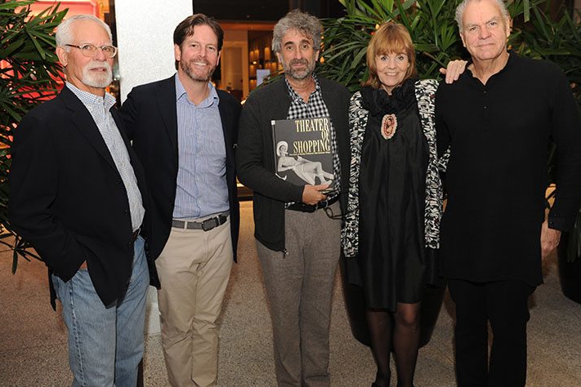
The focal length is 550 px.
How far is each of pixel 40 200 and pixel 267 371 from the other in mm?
1968

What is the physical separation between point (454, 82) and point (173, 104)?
1289 mm

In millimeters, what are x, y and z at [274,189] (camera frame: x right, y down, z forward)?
(-73, -20, 2454)

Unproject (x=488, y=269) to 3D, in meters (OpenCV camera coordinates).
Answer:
(0.88, 0.34, 2.43)

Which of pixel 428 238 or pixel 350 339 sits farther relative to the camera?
pixel 350 339

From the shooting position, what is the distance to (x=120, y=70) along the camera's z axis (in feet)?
11.9

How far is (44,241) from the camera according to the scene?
6.11 feet

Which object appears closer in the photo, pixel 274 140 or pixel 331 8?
pixel 274 140

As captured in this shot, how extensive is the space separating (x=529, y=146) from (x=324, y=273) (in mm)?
1110

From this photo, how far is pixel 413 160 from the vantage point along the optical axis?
2519 millimetres

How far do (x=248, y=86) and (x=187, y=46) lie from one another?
11304mm

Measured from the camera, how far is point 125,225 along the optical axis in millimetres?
2044

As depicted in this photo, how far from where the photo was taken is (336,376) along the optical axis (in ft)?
10.7

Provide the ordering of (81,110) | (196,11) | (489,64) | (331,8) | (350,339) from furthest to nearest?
(196,11) > (331,8) > (350,339) > (489,64) > (81,110)

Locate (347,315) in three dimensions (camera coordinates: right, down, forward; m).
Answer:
(0.42, 0.89, 3.98)

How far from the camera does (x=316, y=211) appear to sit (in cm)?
263

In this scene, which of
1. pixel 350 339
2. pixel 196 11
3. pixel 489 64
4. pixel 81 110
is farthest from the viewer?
pixel 196 11

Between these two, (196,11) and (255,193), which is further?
(196,11)

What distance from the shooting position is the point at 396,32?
2539mm

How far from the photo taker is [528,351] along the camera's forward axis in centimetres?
351

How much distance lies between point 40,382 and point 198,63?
2.16m

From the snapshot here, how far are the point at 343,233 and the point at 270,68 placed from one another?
10.3 metres

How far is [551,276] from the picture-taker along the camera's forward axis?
4.98 metres
